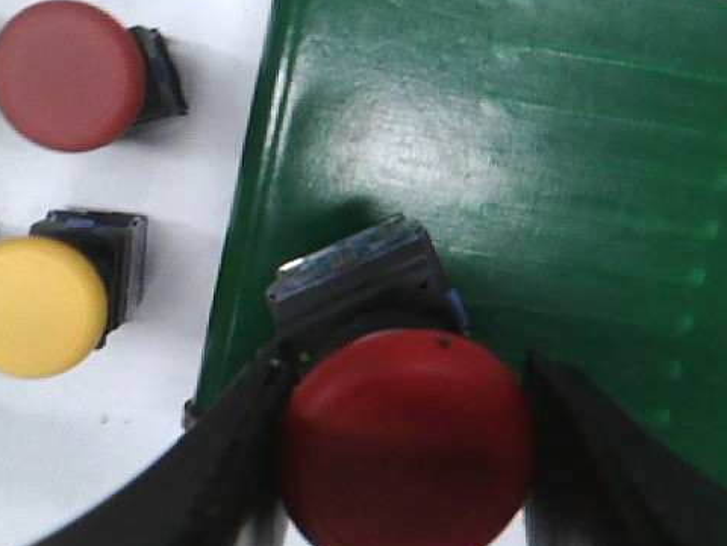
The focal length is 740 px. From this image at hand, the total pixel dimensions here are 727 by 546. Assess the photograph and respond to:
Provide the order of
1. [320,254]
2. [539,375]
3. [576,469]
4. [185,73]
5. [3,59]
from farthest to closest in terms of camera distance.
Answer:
[185,73] > [3,59] > [320,254] > [539,375] > [576,469]

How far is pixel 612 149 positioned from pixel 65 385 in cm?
21.1

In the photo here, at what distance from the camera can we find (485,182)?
211 millimetres

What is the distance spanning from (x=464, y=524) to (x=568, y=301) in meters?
0.122

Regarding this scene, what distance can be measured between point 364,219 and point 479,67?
53 millimetres

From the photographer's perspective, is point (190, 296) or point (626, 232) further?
point (190, 296)

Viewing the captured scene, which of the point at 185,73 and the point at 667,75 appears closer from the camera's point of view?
the point at 667,75

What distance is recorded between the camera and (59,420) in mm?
288

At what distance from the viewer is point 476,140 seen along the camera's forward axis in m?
0.209

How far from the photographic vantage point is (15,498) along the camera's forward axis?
293mm

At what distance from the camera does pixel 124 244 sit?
0.810ft

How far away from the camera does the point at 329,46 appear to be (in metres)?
0.201

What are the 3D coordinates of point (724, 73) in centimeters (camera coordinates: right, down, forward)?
(10.5, -5.8, 20.9)

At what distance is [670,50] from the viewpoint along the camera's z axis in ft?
0.680

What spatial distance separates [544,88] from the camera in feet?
0.679

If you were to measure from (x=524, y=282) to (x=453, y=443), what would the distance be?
0.118m

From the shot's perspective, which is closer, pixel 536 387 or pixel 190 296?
pixel 536 387

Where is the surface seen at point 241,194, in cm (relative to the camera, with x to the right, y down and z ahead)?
(-3.4, -2.2, 21.1)

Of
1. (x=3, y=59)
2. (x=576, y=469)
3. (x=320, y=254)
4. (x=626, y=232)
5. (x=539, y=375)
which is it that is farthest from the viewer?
(x=626, y=232)

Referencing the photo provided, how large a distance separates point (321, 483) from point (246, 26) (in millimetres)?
198

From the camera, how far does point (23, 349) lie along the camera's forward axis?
20.5 centimetres

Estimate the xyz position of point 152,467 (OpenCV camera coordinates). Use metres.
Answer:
(-0.024, 0.022, 0.086)

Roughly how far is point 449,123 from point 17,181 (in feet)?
0.522
